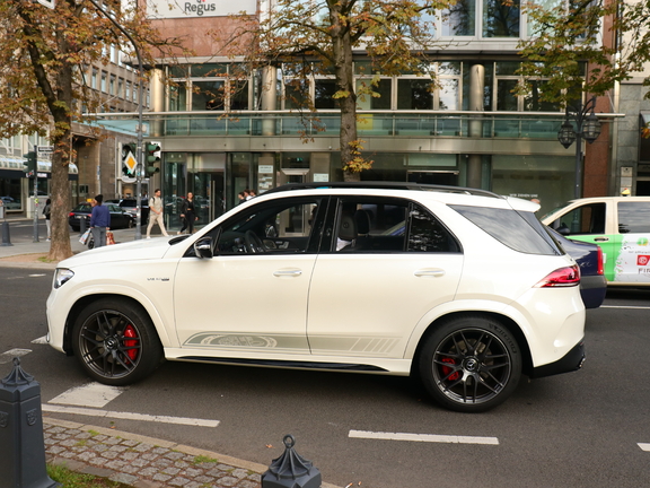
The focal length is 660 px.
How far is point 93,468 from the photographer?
12.3 ft

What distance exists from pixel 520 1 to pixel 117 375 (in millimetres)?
22403

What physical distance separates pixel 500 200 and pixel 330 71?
15884 mm

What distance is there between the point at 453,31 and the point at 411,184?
20.8 m

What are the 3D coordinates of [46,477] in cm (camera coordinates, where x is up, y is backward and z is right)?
(-121, -339, -144)

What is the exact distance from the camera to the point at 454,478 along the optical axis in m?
3.96

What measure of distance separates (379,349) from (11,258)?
15403mm

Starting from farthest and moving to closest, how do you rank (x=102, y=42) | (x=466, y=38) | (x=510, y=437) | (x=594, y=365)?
(x=466, y=38)
(x=102, y=42)
(x=594, y=365)
(x=510, y=437)

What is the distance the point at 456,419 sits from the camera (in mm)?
5039

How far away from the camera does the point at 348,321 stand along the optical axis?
519cm

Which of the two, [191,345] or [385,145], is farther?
[385,145]

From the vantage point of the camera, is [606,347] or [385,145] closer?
[606,347]

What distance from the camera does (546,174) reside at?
973 inches

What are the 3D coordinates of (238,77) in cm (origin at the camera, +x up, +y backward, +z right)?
(417, -1641, -216)

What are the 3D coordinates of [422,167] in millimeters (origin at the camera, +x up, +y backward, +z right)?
(2891, -24904, 3705)

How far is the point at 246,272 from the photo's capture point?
5357mm

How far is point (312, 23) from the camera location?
16468mm

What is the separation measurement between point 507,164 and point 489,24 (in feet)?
17.1

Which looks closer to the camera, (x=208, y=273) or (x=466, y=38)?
(x=208, y=273)

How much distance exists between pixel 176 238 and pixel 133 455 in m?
2.41

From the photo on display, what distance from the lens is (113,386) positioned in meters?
5.69

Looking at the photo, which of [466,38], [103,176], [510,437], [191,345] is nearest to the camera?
[510,437]

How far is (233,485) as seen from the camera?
3545mm
